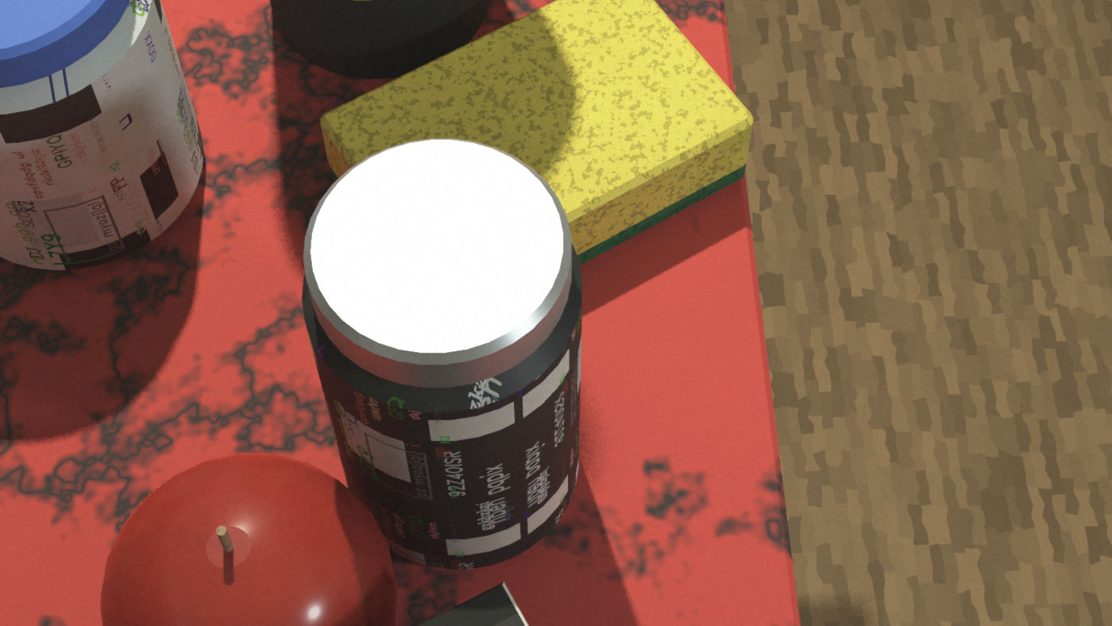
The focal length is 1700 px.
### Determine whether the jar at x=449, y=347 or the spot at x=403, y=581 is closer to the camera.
the jar at x=449, y=347

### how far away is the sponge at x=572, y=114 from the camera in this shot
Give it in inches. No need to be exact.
approximately 21 inches

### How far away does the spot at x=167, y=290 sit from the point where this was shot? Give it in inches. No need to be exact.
approximately 21 inches

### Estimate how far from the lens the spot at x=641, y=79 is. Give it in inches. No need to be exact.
approximately 21 inches

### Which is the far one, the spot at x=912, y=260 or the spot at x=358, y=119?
the spot at x=912, y=260

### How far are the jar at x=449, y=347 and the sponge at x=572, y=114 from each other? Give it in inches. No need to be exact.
approximately 6 inches

